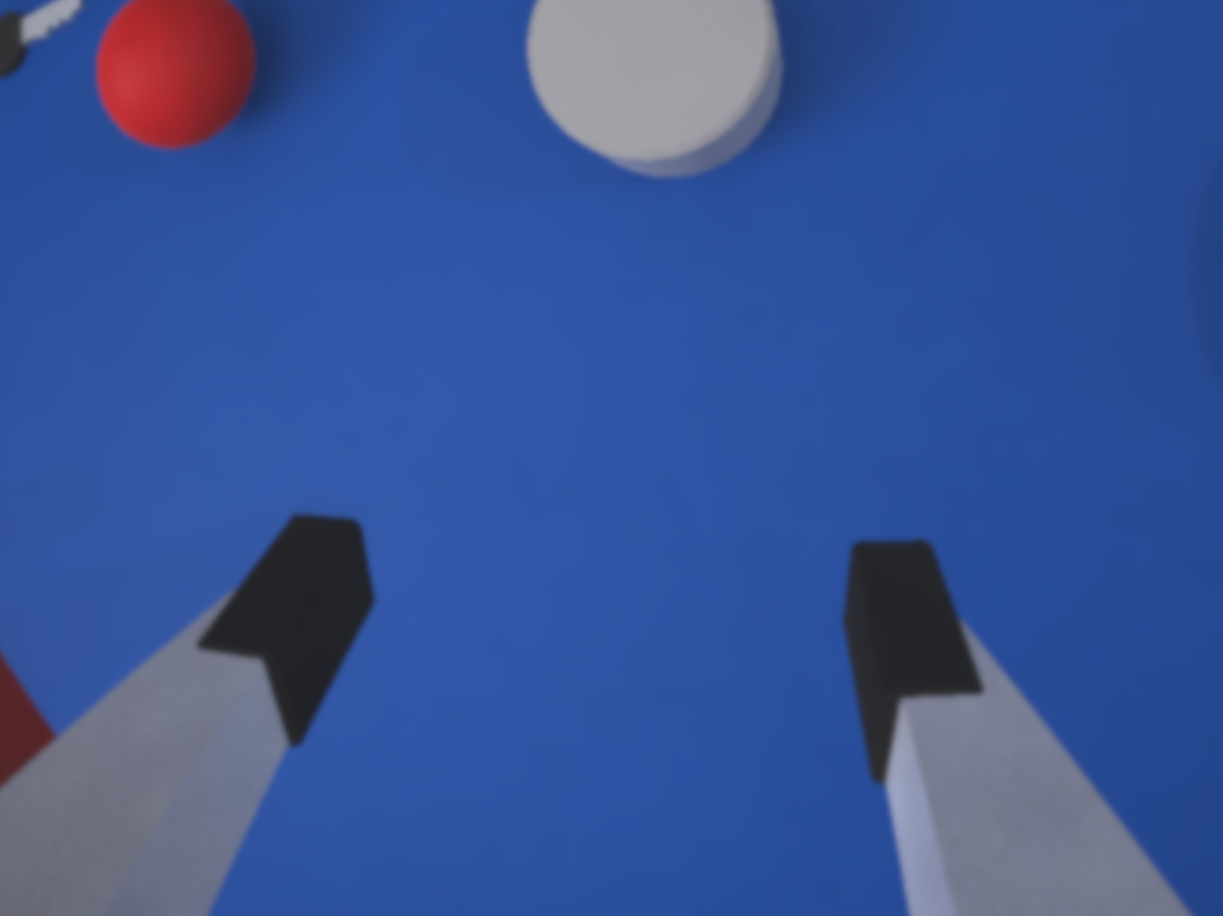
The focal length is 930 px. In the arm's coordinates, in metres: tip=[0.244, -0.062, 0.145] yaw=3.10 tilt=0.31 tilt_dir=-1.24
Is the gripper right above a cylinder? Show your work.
Cylinder: at (658, 48)
Spot straight below the gripper: (697, 452)
Gap right in the picture ≈ -0.006 m
Gap up in the picture ≈ 0.080 m
Picture right, in the arm's axes = (cos(yaw), sin(yaw)) = (cos(3.10), sin(3.10)) = (-0.999, 0.042)
Picture up, in the arm's axes = (-sin(yaw), cos(yaw)) = (-0.042, -0.999)
Move = gap right * picture right + gap up * picture up = -0.006 * (-0.999, 0.042) + 0.080 * (-0.042, -0.999) = (0.003, -0.080) m
Target = tip + move = (0.244, -0.062) + (0.003, -0.080) = (0.247, -0.142) m
Length of the move = sqrt(0.003^2 + (-0.080)^2) = 0.080 m
Lined up (within 0.02 m)? 0.080 >= 0.02, so no
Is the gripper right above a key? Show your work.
Key: at (22, 33)
Spot straight below the gripper: (697, 452)
Gap right in the picture ≈ -0.210 m
Gap up in the picture ≈ 0.107 m
Picture right, in the arm's axes = (cos(yaw), sin(yaw)) = (cos(3.10), sin(3.10)) = (-0.999, 0.042)
Picture up, in the arm's axes = (-sin(yaw), cos(yaw)) = (-0.042, -0.999)
Move = gap right * picture right + gap up * picture up = -0.210 * (-0.999, 0.042) + 0.107 * (-0.042, -0.999) = (0.205, -0.116) m
Target = tip + move = (0.244, -0.062) + (0.205, -0.116) = (0.449, -0.178) m
Length of the move = sqrt(0.205^2 + (-0.116)^2) = 0.236 m
Lined up (within 0.02 m)? 0.236 >= 0.02, so no
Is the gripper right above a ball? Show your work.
Ball: at (175, 66)
Spot straight below the gripper: (697, 452)
Gap right in the picture ≈ -0.113 m
Gap up in the picture ≈ 0.081 m
Picture right, in the arm's axes = (cos(yaw), sin(yaw)) = (cos(3.10), sin(3.10)) = (-0.999, 0.042)
Picture up, in the arm's axes = (-sin(yaw), cos(yaw)) = (-0.042, -0.999)
Move = gap right * picture right + gap up * picture up = -0.113 * (-0.999, 0.042) + 0.081 * (-0.042, -0.999) = (0.109, -0.086) m
Target = tip + move = (0.244, -0.062) + (0.109, -0.086) = (0.353, -0.148) m
Length of the move = sqrt(0.109^2 + (-0.086)^2) = 0.139 m
Lined up (within 0.02 m)? 0.139 >= 0.02, so no
